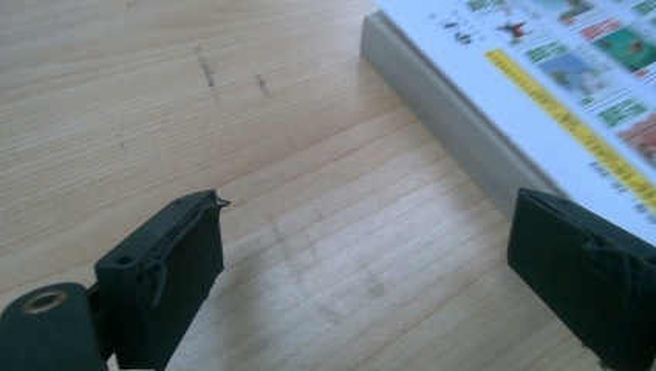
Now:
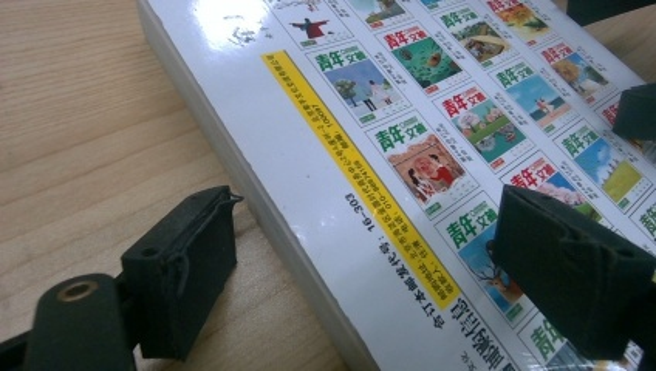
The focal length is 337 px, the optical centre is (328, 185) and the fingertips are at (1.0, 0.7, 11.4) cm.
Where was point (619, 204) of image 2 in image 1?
out of view
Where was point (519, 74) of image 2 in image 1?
out of view
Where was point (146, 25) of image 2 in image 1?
[371, 40]
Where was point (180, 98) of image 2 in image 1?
[399, 96]
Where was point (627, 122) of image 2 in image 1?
out of view
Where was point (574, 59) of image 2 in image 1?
out of view
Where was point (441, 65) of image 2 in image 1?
[645, 51]
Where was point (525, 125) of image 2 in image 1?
out of view
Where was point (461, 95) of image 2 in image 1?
out of view
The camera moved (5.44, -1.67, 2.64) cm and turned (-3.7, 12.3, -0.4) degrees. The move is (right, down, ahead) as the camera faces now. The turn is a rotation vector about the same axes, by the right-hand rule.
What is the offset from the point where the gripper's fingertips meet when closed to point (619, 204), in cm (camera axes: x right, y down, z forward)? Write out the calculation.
In image 1: out of view, so can't triangulate
Estimated depth ≈ 12.0 cm
Right of the camera = (x - centre x) · depth / focal length = (619 - 328) · 12.0 / 337 = 10.4 cm
Down from the camera = (y - centre y) · depth / focal length = (204 - 185) · 12.0 / 337 = 0.7 cm
Offset = (right, down, depth) - fingertips = (10.4, 0.7, 12.0) - (1.0, 0.7, 11.4) = (9.4, 0.0, 0.6) cm
Between the fingers? no
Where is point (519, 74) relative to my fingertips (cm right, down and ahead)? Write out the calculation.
In image 1: out of view, so can't triangulate
Estimated depth ≈ 14.2 cm
Right of the camera = (x - centre x) · depth / focal length = (519 - 328) · 14.2 / 337 = 8.0 cm
Down from the camera = (y - centre y) · depth / focal length = (74 - 185) · 14.2 / 337 = -4.7 cm
Offset = (right, down, depth) - fingertips = (8.0, -4.7, 14.2) - (1.0, 0.7, 11.4) = (7.0, -5.4, 2.8) cm
Between the fingers? no
